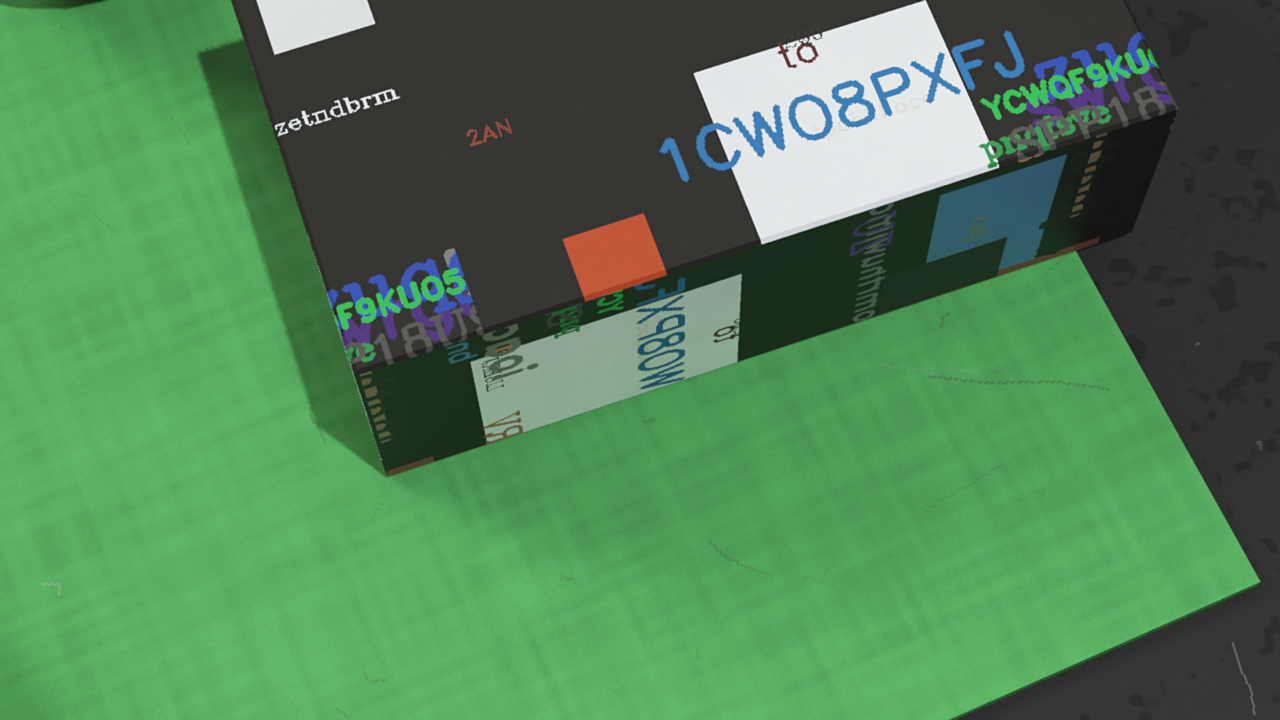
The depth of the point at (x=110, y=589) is 51.6 cm.
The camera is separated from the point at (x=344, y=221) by 48.3 cm.
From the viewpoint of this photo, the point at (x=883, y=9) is 49.8 cm away.
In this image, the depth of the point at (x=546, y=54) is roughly 49.6 cm.
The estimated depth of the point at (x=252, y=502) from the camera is 52.3 cm.
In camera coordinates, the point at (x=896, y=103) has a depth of 49.1 cm.
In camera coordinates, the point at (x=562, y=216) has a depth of 48.3 cm.
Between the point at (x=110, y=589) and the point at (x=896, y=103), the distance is 18.5 cm.
